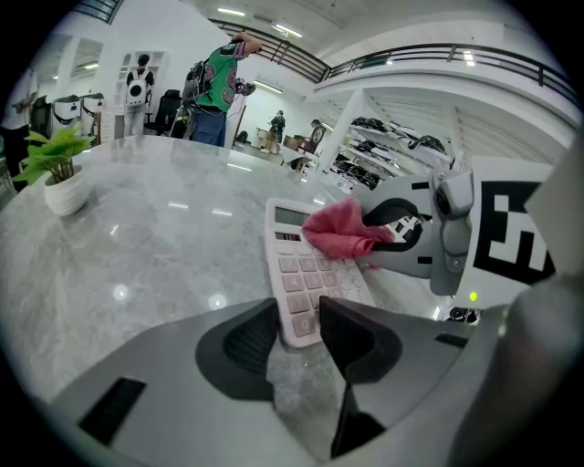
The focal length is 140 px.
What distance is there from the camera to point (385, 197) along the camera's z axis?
0.121 m

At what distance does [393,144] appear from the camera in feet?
5.225

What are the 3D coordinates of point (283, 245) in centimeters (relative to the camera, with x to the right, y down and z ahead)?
(-1.2, 1.3, 13.3)

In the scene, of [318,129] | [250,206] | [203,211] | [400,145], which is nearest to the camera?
[203,211]

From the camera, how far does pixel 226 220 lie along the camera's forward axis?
6.26 inches

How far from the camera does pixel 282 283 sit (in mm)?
107

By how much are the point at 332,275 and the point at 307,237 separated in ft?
0.161

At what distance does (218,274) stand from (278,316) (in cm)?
6.1

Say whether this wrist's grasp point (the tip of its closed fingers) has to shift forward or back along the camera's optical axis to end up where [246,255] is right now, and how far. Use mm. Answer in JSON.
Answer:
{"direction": "forward", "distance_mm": 24}

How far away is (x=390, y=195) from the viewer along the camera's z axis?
0.116 meters

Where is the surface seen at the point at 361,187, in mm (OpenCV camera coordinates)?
(735, -499, 1408)

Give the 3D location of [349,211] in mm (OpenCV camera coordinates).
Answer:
(53, -21, 130)

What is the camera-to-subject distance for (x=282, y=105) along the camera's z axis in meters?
3.871

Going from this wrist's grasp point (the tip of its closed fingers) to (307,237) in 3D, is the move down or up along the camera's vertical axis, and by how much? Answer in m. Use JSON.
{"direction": "up", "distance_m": 0.047}

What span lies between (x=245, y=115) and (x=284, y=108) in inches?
54.62

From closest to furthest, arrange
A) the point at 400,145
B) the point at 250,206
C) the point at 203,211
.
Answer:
the point at 203,211 → the point at 250,206 → the point at 400,145

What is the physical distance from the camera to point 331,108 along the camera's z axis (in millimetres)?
3968

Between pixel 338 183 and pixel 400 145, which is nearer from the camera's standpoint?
pixel 400 145

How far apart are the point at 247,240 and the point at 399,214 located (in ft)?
0.568

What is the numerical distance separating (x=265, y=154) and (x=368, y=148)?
3575 millimetres

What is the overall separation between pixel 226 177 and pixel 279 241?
0.681ft

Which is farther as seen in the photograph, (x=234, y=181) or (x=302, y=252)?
(x=234, y=181)

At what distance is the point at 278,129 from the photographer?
155.39 inches

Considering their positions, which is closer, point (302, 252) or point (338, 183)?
point (302, 252)

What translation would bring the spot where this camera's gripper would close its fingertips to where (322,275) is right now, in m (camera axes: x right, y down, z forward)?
(0.018, -0.010, 0.020)

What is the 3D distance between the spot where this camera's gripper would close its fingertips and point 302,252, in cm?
4.3

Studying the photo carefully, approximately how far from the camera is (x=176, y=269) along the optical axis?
0.290 feet
